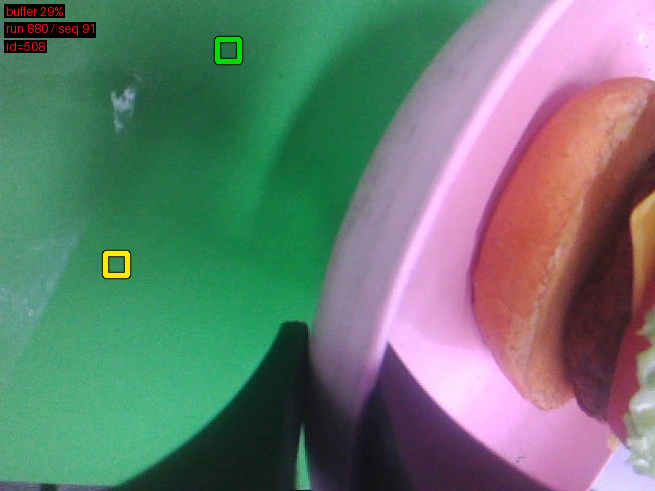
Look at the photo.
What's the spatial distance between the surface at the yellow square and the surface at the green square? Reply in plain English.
Straight-line distance, the surface at the yellow square to the surface at the green square: 2.9 inches.
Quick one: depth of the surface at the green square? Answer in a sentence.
From the viewpoint of this photo, the surface at the green square is 6.1 inches away.
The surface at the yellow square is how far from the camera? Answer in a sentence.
Looking through the camera, the surface at the yellow square is about 6.2 inches away.
